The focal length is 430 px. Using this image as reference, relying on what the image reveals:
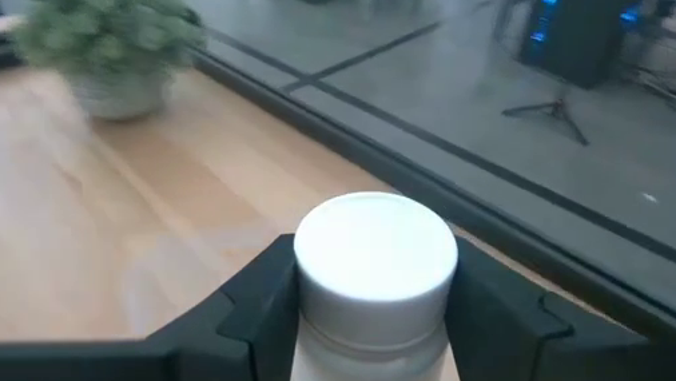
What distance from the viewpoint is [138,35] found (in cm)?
35.3

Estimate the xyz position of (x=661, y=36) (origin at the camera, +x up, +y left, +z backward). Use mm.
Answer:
(885, -1864, -2526)

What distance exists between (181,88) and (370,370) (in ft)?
1.510

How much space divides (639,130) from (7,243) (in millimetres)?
2607

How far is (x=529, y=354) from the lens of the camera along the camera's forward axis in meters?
0.064

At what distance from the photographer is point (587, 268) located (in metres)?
0.294

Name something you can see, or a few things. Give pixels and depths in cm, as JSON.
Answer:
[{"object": "sixth pill bottle", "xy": [376, 298], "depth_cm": 8.3}]

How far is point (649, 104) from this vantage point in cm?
242.0

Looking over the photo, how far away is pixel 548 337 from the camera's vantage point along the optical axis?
6.2 cm

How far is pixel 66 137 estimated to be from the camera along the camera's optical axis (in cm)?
40.3

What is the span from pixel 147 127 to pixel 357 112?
1876 mm

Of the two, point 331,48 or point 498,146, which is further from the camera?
point 331,48

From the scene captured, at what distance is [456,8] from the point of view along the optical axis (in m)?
3.307

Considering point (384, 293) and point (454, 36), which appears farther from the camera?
point (454, 36)

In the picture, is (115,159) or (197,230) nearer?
(197,230)

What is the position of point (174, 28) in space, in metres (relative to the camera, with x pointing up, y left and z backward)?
(0.139, 0.141, -0.368)

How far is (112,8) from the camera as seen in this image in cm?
34.5

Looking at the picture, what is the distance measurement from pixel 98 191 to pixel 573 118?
7.940ft
